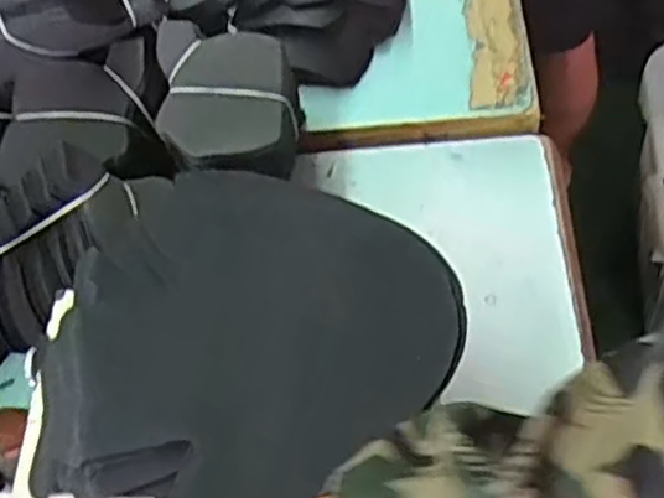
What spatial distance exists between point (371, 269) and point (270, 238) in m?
0.063

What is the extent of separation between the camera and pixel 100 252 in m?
0.514

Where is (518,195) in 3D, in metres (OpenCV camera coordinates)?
(0.158, -0.046, 0.686)

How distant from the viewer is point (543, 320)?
614 mm

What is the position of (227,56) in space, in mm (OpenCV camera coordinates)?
(-80, -147, 628)

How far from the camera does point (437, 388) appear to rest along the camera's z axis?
17.28 inches

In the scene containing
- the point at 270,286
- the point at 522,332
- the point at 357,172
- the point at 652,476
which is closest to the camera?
the point at 652,476

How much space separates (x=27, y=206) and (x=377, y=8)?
0.377 metres

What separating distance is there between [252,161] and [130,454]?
0.239 metres

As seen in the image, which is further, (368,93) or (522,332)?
(368,93)

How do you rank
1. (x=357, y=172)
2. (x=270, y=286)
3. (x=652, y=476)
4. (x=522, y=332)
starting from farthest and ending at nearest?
(x=357, y=172) → (x=522, y=332) → (x=270, y=286) → (x=652, y=476)

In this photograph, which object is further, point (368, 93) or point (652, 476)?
point (368, 93)

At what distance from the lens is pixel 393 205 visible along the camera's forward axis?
0.691 m

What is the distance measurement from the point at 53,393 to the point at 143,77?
0.919 feet

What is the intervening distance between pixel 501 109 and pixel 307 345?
34.8 cm

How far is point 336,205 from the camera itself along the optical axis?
19.79 inches

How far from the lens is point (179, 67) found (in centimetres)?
63.2

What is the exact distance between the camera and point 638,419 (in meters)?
0.316

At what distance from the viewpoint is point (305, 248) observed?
482mm

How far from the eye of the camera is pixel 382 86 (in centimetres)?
73.5

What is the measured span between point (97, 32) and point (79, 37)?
13 millimetres

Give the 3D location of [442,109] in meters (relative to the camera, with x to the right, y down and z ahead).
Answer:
(0.098, -0.123, 0.720)

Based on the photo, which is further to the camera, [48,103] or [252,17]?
[252,17]
